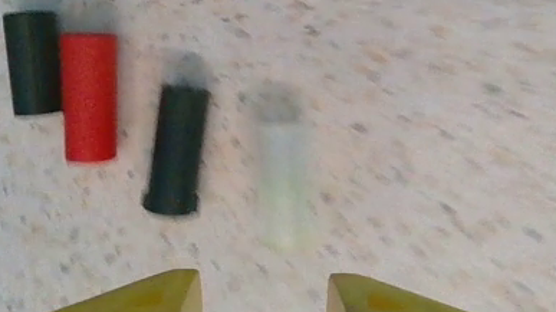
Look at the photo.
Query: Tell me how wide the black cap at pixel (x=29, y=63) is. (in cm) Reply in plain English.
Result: The true width of the black cap at pixel (x=29, y=63) is 1.5 centimetres.
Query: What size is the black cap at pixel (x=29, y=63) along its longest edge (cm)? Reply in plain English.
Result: At full length, the black cap at pixel (x=29, y=63) measures close to 3.0 centimetres.
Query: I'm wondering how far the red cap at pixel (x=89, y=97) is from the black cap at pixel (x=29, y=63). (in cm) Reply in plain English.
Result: The estimated distance from the red cap at pixel (x=89, y=97) to the black cap at pixel (x=29, y=63) is 2.1 centimetres.
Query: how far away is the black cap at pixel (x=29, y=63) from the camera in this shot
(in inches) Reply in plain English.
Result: The black cap at pixel (x=29, y=63) lies at roughly 6.4 inches from the camera.
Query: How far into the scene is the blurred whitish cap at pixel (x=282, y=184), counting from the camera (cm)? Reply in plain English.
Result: The estimated depth of the blurred whitish cap at pixel (x=282, y=184) from the camera is 17.1 centimetres.
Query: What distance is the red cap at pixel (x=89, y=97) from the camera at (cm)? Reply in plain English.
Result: Seen from the camera, the red cap at pixel (x=89, y=97) lies at a depth of 16.1 centimetres.
